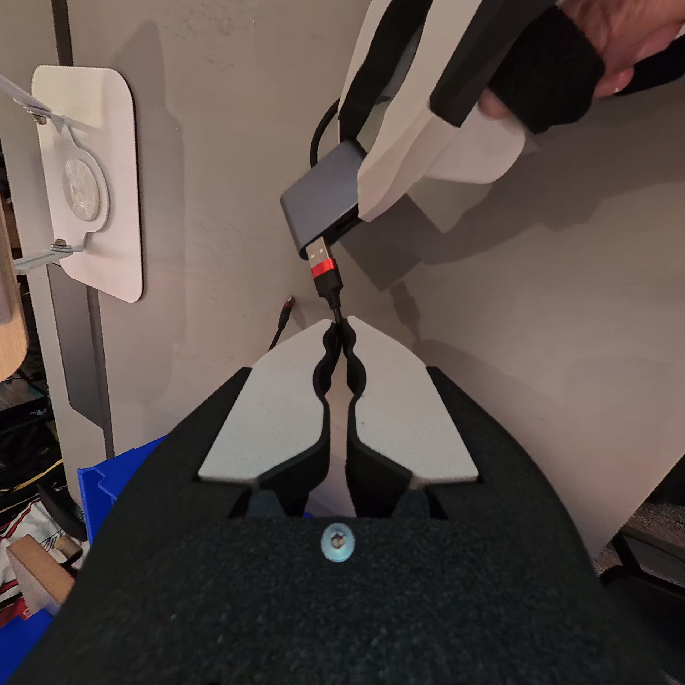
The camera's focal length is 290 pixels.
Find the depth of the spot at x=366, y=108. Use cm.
Its depth is about 15.0 cm.
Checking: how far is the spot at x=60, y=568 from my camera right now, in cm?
The depth is 53.6 cm.
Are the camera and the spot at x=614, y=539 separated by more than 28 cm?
yes
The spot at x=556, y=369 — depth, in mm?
Roughly 187 mm from the viewpoint.
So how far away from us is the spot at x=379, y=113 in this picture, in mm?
The camera is 186 mm from the spot at x=379, y=113.
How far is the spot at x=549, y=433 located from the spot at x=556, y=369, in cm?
Close to 4.7 cm.
